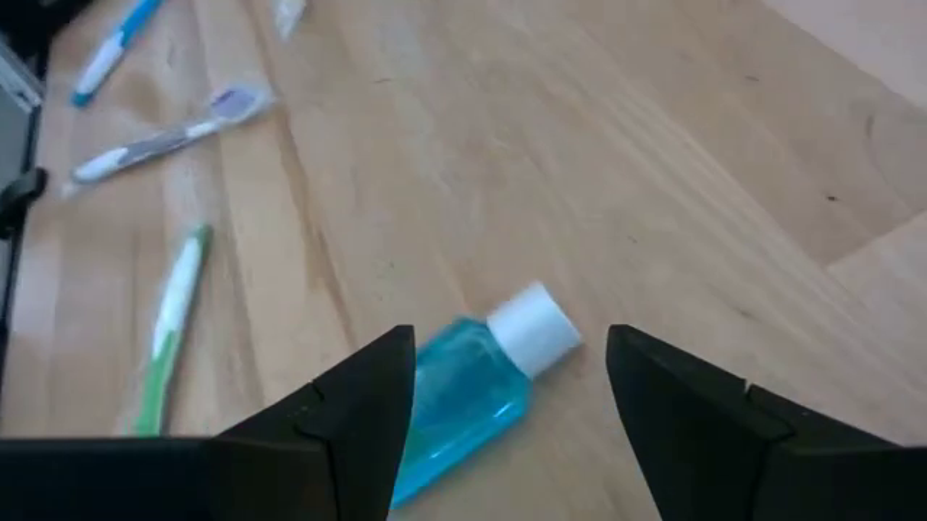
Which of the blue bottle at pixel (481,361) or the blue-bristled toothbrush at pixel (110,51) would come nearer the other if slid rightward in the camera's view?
the blue-bristled toothbrush
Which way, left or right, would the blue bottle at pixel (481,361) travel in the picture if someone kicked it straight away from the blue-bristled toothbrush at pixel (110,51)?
right
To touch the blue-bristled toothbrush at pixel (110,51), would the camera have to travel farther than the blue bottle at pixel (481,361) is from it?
yes
